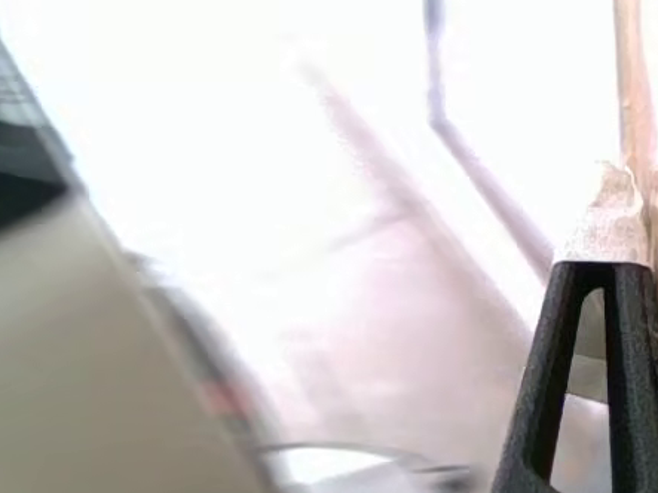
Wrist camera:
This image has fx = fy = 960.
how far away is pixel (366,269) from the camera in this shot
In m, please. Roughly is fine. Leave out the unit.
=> 1.6
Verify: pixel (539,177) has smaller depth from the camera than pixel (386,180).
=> yes
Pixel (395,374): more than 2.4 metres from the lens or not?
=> no
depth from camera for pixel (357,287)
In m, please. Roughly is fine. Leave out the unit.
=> 1.6
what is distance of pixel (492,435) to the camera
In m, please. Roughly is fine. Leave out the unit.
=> 1.4
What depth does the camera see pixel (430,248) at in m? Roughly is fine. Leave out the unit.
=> 1.6
